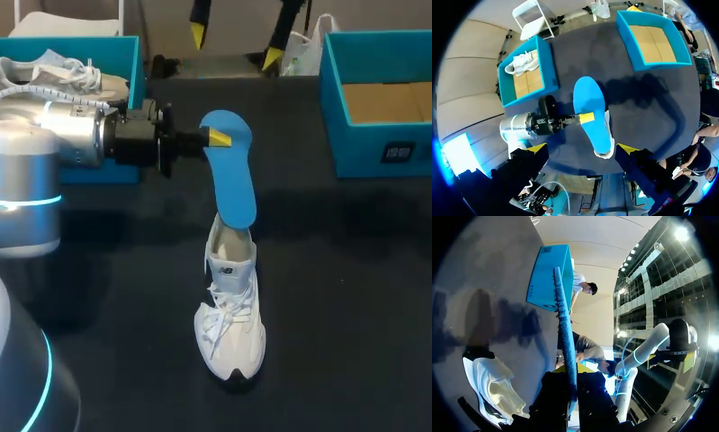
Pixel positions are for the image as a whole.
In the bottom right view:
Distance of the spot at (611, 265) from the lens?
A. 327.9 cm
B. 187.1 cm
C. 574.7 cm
B
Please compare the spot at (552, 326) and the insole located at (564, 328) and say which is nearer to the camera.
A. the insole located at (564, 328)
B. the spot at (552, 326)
A
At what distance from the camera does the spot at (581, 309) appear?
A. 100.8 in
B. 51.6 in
A
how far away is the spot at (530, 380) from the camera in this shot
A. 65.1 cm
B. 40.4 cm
B
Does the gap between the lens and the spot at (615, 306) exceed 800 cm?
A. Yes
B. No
B
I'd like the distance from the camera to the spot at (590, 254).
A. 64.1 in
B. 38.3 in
A
